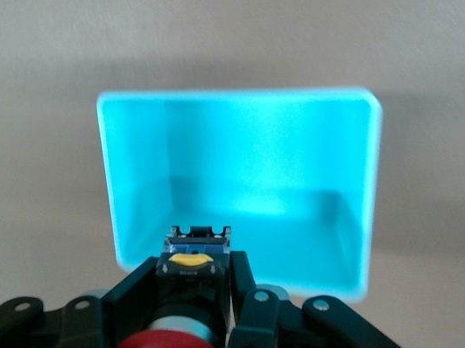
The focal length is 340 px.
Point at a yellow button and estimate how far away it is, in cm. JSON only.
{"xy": [182, 259], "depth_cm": 12.9}
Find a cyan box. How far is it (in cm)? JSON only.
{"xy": [278, 165], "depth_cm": 23.9}
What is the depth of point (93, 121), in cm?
27.1
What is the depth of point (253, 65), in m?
0.227
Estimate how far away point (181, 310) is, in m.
0.109
